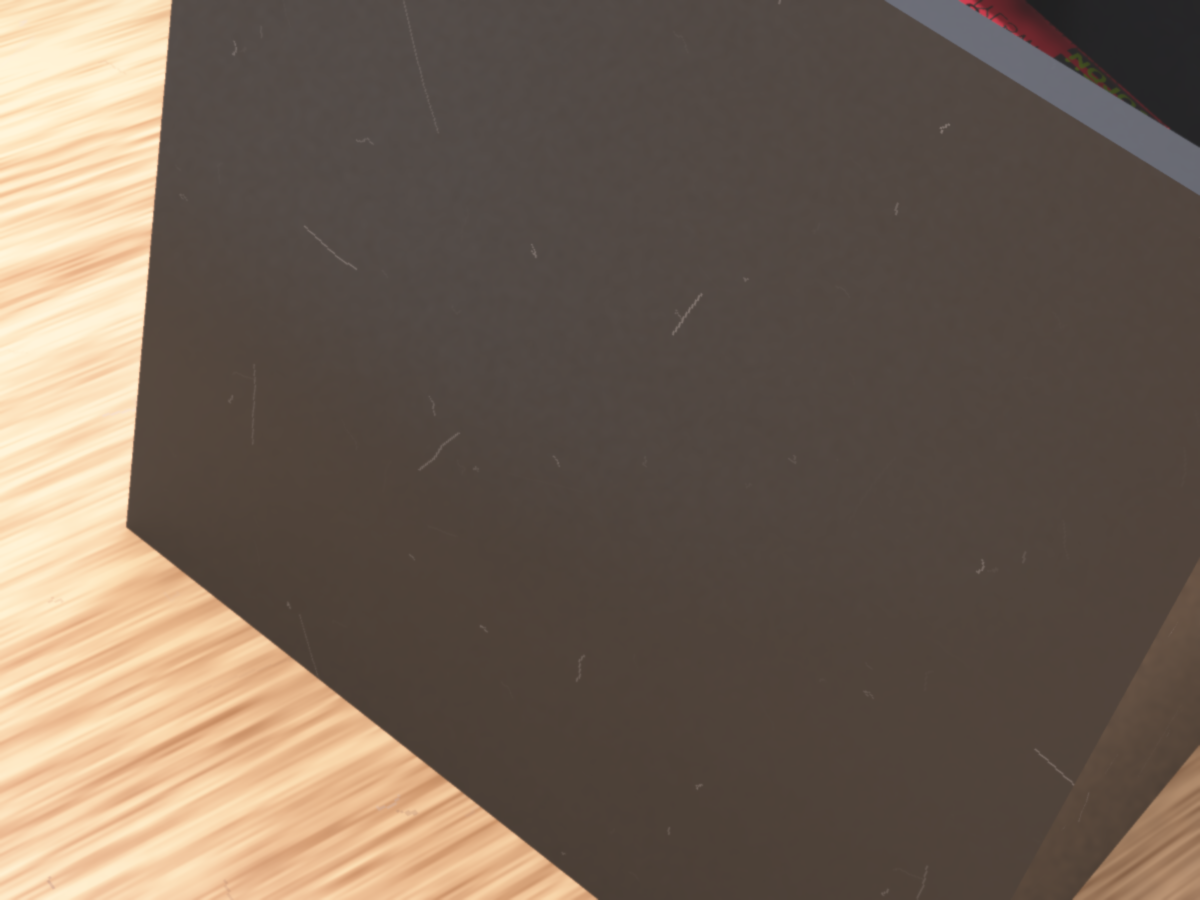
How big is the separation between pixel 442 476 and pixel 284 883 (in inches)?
3.51

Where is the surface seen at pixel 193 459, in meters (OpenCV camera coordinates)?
(-0.081, 0.002, 0.519)

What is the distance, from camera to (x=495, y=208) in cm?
42.3

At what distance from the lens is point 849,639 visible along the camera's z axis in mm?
422

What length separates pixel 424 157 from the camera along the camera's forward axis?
0.427 metres

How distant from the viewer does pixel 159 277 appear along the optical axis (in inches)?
19.43

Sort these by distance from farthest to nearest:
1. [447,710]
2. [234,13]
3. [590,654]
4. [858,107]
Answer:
[447,710] > [590,654] > [234,13] > [858,107]

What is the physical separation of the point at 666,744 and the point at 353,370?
0.088 metres

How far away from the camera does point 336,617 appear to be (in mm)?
515

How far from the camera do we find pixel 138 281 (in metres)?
0.599

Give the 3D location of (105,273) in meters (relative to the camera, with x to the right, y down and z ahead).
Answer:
(-0.114, -0.041, 0.599)

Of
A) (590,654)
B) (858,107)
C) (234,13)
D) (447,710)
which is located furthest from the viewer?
(447,710)

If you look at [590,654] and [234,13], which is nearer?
[234,13]

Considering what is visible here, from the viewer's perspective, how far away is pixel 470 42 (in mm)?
406

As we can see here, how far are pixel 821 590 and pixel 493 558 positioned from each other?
76 mm

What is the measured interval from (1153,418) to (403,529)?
0.171 m

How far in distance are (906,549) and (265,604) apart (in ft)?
0.566

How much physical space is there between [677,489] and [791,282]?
5.4 cm

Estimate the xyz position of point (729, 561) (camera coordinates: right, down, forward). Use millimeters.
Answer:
(22, 19, 431)

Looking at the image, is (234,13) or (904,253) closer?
(904,253)

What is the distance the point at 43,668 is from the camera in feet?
1.707

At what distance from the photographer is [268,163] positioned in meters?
0.454

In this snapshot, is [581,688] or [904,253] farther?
[581,688]
